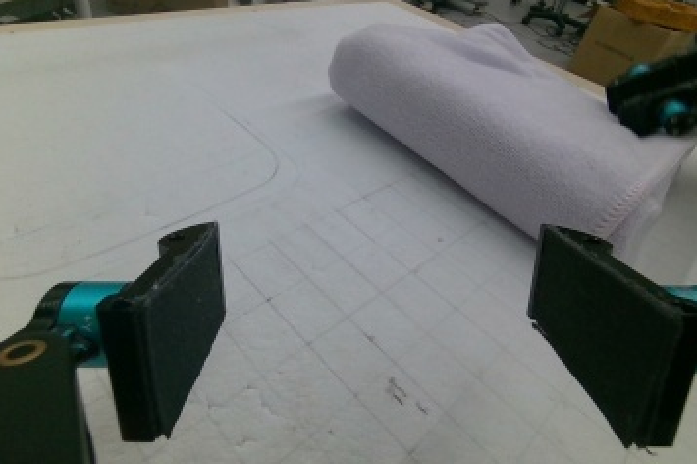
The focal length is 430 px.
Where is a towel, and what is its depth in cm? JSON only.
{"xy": [497, 111], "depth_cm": 21.5}
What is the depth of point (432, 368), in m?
0.152
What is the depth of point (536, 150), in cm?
20.0
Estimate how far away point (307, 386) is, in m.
0.139
